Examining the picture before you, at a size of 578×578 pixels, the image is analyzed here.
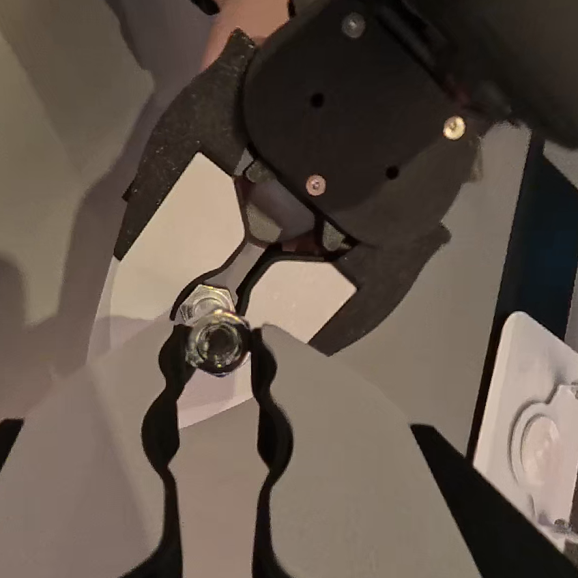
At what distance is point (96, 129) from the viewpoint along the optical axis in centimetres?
30.8

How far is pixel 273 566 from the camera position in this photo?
0.215 feet

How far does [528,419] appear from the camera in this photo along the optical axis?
0.524 metres

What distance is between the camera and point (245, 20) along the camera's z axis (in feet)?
0.686

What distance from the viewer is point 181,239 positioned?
0.556 feet

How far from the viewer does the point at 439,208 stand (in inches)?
7.02

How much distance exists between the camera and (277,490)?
0.254 ft

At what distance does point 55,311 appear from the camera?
27.8 cm
